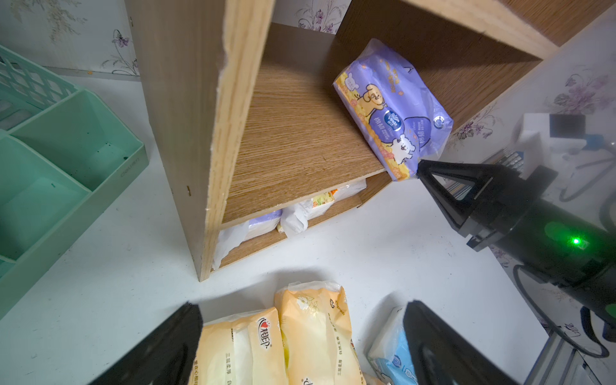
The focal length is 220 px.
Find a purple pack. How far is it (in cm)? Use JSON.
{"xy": [405, 123], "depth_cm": 24.1}
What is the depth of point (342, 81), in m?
0.264
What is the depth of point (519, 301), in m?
0.529
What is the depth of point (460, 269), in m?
0.496
